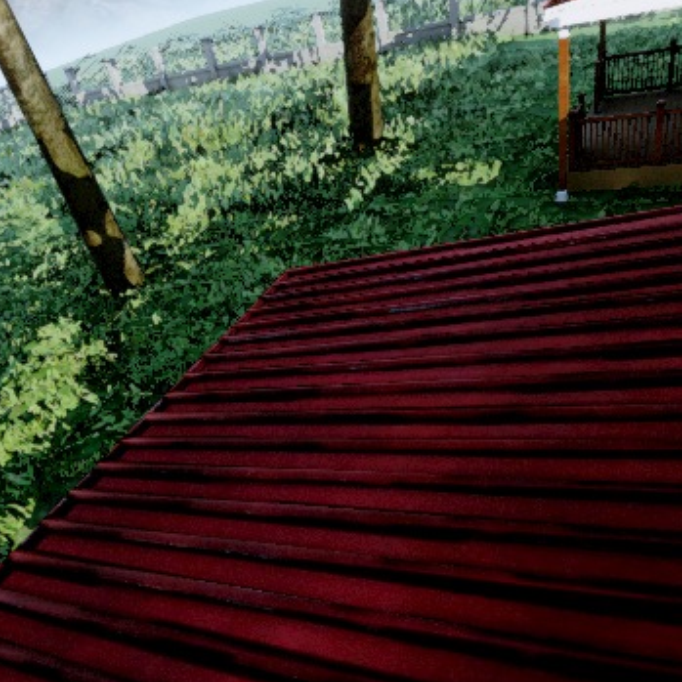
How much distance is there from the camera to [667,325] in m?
2.29

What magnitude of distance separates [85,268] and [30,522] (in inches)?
351

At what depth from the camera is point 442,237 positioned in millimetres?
12273

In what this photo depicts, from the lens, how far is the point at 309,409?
2606mm

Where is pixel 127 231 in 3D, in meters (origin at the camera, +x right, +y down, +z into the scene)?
(-5.53, -2.72, 16.72)

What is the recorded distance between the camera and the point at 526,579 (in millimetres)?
1505

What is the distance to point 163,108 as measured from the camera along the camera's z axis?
3132cm

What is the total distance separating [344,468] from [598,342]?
104 cm

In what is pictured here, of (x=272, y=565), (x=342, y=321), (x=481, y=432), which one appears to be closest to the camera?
(x=272, y=565)

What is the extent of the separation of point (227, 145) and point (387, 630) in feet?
67.8

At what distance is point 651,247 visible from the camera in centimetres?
282

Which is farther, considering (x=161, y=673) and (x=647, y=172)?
(x=647, y=172)

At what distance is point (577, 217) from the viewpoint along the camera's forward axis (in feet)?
38.5

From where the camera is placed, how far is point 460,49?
1038 inches

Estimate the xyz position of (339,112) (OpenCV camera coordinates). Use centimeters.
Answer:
(-8, -744, 2232)

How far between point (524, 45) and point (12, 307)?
21374 millimetres

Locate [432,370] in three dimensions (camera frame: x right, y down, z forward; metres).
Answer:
(0.37, 0.13, 2.55)

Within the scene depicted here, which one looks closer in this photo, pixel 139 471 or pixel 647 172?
pixel 139 471

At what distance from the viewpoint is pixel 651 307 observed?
7.95ft

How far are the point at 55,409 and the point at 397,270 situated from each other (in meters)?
7.99

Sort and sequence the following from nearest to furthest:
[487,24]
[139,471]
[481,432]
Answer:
1. [481,432]
2. [139,471]
3. [487,24]

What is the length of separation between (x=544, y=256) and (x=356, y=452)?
4.80 ft
